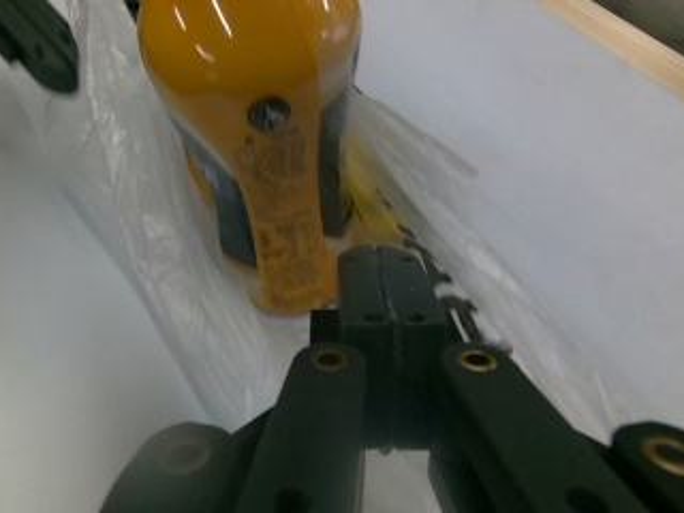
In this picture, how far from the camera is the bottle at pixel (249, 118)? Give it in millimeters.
~114 mm
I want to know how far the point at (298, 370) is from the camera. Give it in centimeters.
~6.9 cm
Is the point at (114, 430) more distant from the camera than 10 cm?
yes
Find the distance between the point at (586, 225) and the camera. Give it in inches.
~9.3 in
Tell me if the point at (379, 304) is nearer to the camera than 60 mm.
no
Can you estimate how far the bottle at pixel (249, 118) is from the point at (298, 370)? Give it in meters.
~0.070 m
